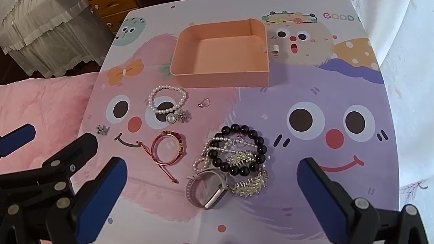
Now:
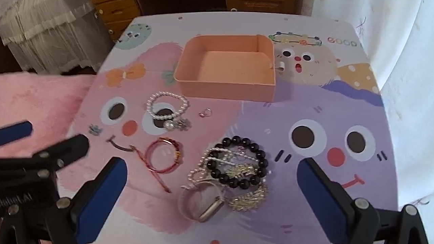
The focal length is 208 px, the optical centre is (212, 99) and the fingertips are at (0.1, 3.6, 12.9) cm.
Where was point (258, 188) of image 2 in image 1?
[258, 174]
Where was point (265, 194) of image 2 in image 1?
[265, 179]
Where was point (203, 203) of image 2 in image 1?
[208, 191]
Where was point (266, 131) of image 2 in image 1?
[263, 116]
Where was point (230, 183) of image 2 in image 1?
[231, 171]
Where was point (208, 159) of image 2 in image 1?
[210, 149]
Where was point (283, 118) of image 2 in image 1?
[280, 102]
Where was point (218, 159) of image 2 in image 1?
[218, 148]
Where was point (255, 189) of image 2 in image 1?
[255, 175]
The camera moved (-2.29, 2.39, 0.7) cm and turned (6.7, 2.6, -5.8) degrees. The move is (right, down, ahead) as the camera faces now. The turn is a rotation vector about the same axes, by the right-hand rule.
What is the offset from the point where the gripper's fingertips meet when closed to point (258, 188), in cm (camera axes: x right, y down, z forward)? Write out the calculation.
In image 1: (258, 174)
Lens distortion: too large to triangulate
Estimated depth ~ 26.6 cm
Right of the camera ~ 6.5 cm
Down from the camera ~ 12.5 cm
Offset = (right, down, depth) - fingertips = (6.5, 12.5, 26.6) - (0.1, 3.6, 12.9) = (6.4, 8.9, 13.7) cm
Between the fingers? no
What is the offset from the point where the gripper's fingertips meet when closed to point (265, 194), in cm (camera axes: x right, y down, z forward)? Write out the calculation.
In image 1: (265, 179)
Lens distortion: too large to triangulate
Estimated depth ~ 26.3 cm
Right of the camera ~ 7.5 cm
Down from the camera ~ 13.4 cm
Offset = (right, down, depth) - fingertips = (7.5, 13.4, 26.3) - (0.1, 3.6, 12.9) = (7.4, 9.8, 13.4) cm
Between the fingers? no
